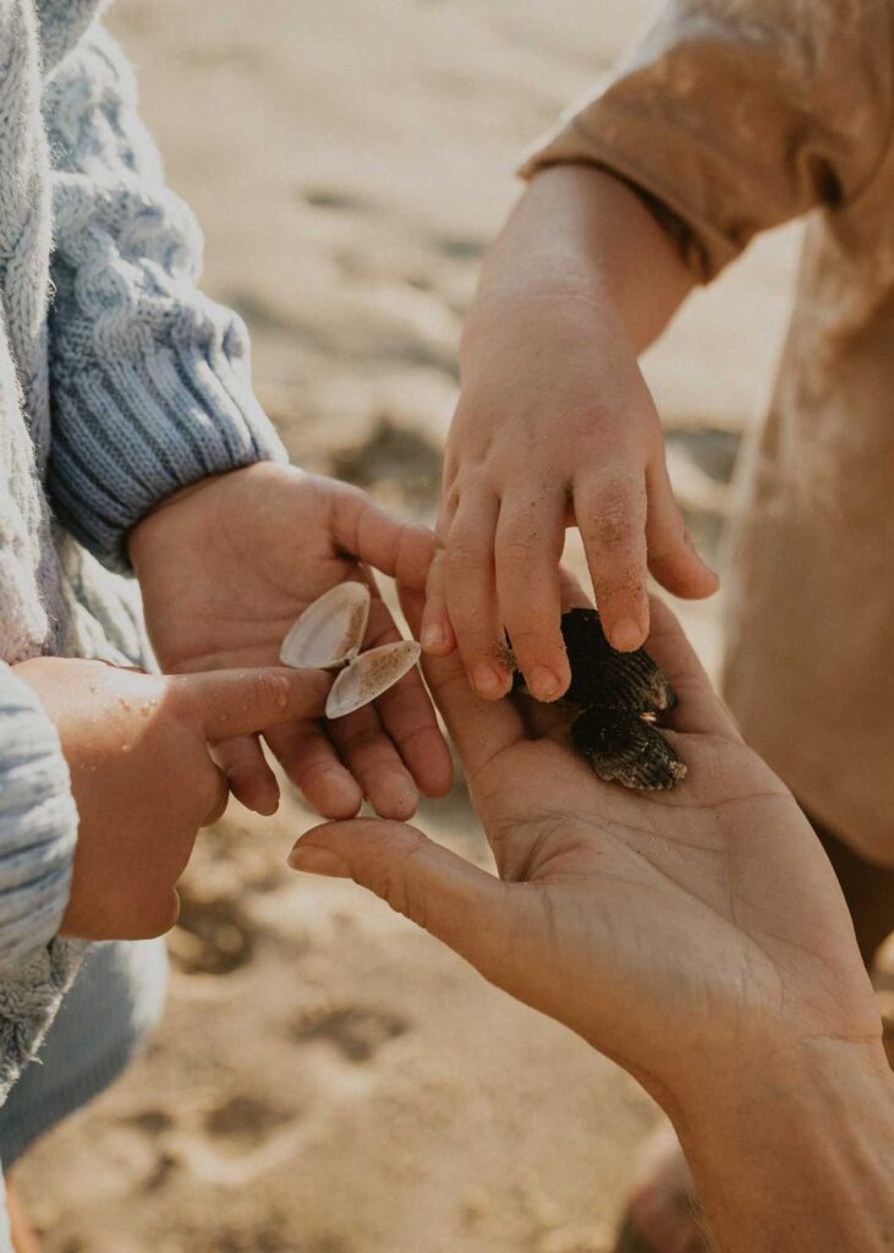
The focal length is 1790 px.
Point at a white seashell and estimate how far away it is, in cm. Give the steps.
Location: (371, 677)
Edge pixels: (325, 711), (415, 643)
Size in the image = sqrt((415 - 325)^2 + (711 - 643)^2) = 113 px
Physical size: about 3.7 cm
Depth = focal length * physical size / size in the image = 1790 * 3.7 / 113 = 58.6 cm
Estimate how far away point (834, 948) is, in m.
0.540
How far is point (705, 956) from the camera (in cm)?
52.7
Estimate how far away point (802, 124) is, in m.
0.656
